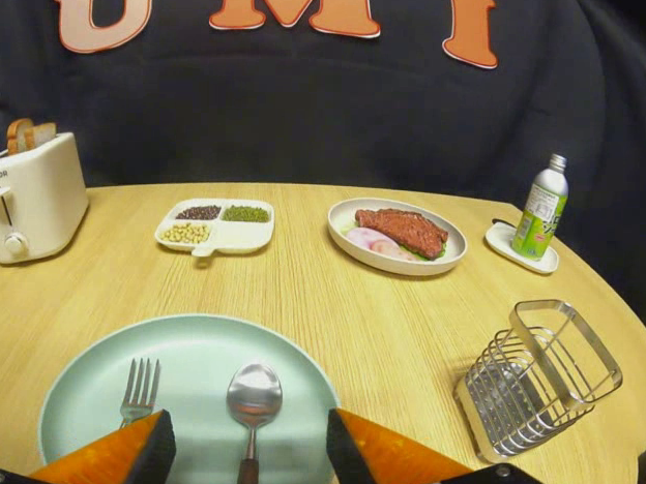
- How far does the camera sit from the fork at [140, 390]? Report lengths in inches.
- about 7.9 in
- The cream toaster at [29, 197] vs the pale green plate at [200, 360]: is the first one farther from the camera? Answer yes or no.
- yes
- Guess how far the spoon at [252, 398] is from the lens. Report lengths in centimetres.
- about 20.4 cm
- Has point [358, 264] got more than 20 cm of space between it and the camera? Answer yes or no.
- yes
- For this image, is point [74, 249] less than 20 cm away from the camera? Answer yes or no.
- no
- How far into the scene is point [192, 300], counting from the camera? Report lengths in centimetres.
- about 31.6 cm
